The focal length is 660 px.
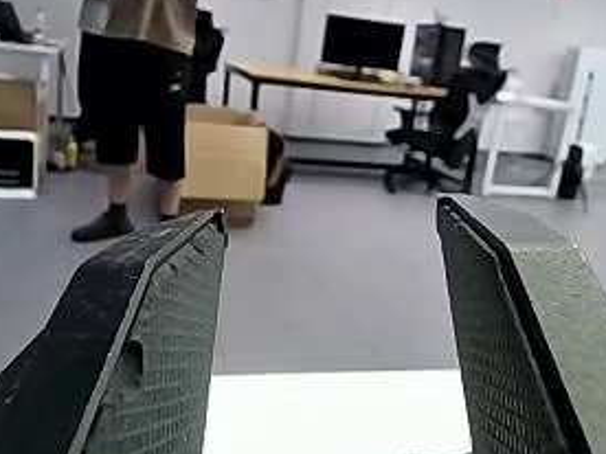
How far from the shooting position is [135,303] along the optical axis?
0.221 ft

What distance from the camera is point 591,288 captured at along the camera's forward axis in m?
0.068

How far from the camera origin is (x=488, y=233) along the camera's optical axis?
78 millimetres

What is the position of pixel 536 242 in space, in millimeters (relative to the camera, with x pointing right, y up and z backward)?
(26, -2, -75)

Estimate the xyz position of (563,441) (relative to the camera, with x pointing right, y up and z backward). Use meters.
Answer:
(0.022, -0.018, -0.057)

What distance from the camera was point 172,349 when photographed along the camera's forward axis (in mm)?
75

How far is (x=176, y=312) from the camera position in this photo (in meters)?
0.077

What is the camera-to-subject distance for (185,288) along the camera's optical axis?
81 mm

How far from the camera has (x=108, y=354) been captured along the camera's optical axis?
0.202 feet

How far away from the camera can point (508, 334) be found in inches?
2.68

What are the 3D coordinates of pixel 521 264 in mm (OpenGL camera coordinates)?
(23, -4, -71)

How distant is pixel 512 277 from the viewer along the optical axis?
0.230ft
